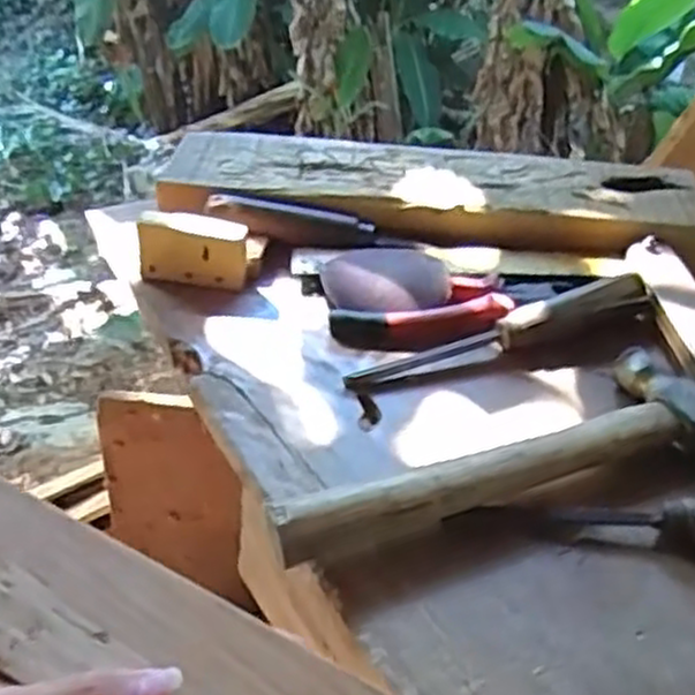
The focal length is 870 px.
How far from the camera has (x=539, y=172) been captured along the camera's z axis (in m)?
0.742

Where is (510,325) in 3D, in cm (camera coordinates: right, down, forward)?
(11.2, -1.5, 58.6)

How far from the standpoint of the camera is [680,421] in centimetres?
50.5

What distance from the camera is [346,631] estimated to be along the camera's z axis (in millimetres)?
426

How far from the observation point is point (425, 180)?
2.375 feet

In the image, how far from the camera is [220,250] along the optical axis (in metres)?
0.629

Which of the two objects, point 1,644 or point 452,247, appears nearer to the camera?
point 1,644

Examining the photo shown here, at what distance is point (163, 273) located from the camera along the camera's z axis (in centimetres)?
64.4

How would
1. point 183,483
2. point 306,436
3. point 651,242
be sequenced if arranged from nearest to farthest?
point 306,436, point 651,242, point 183,483

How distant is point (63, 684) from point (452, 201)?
1.553 ft

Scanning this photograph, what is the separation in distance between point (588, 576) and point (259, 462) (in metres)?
0.195

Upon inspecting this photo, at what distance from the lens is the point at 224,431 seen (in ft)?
1.755

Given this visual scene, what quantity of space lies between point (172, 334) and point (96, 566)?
246 mm

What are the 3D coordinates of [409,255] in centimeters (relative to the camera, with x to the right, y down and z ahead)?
(4.9, -7.2, 66.6)

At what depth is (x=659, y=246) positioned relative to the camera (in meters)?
0.661

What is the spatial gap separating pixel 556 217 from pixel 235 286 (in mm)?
259

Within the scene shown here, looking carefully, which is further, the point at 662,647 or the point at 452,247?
the point at 452,247

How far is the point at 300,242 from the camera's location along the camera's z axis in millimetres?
676

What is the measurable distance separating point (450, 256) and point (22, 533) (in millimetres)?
384

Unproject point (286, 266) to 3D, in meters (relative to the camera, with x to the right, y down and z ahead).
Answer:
(-0.046, -0.062, 0.668)

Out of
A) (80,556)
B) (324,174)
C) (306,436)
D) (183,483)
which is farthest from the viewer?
(183,483)

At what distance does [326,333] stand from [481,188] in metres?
0.205

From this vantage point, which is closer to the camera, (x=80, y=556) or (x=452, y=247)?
(x=80, y=556)
